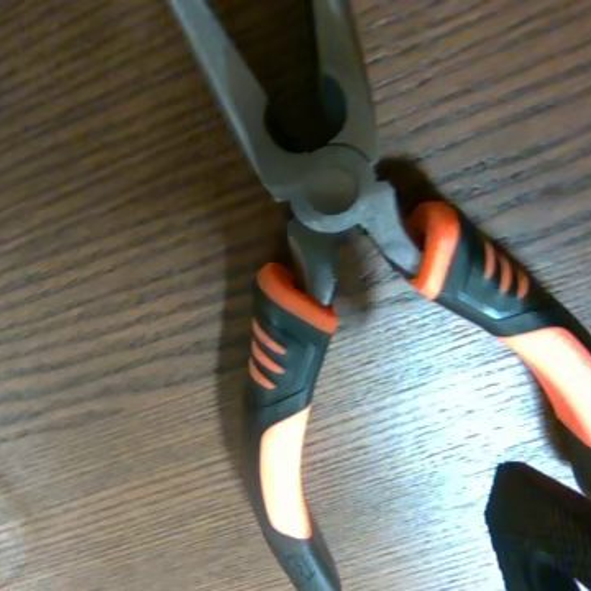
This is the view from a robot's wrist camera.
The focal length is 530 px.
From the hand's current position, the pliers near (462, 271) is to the right.
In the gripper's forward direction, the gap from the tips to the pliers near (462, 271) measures 2.1 cm.
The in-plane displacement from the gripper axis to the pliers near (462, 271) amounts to 4.4 cm right and 3.3 cm up.
